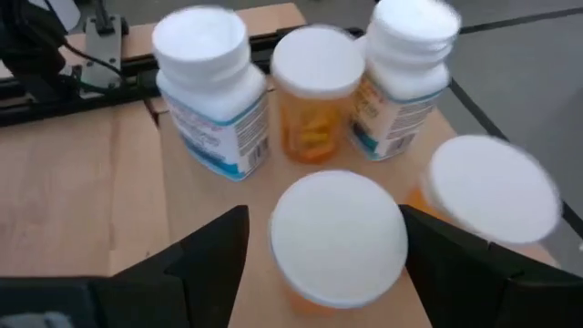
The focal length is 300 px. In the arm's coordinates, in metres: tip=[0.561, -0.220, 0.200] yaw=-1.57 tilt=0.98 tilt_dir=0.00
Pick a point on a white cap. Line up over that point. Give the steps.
White cap: pixel (339, 232)
Going straight down, the gripper lands at: (321, 215)
Error right in the image ~ 0.004 m
Error up in the image ~ -0.013 m
Image right, in the arm's axes = (cos(yaw), sin(yaw)) = (cos(-1.57), sin(-1.57)) = (0.001, -1.000)
Image up, in the arm's axes = (-sin(yaw), cos(yaw)) = (1.000, 0.001)
Move = error right * image right + error up * image up = 0.004 * (0.001, -1.000) + (-0.013) * (1.000, 0.001) = (-0.013, -0.004) m
Goal = tip + move = (0.561, -0.220) + (-0.013, -0.004) = (0.548, -0.224) m
Length of the move = sqrt((-0.013)**2 + (-0.004)**2) = 0.014 m
Lined up before the move (within 0.02 m)? 0.014 < 0.02, so yes
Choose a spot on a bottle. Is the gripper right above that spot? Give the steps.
Bottle: pixel (209, 78)
Going straight down, the gripper lands at: (321, 215)
Error right in the image ~ -0.046 m
Error up in the image ~ 0.053 m
Image right, in the arm's axes = (cos(yaw), sin(yaw)) = (cos(-1.57), sin(-1.57)) = (0.001, -1.000)
Image up, in the arm's axes = (-sin(yaw), cos(yaw)) = (1.000, 0.001)
Move = error right * image right + error up * image up = -0.046 * (0.001, -1.000) + 0.053 * (1.000, 0.001) = (0.053, 0.046) m
Goal = tip + move = (0.561, -0.220) + (0.053, 0.046) = (0.614, -0.174) m
Length of the move = sqrt(0.053**2 + 0.046**2) = 0.070 m
Lined up (within 0.02 m)? 0.070 >= 0.02, so no
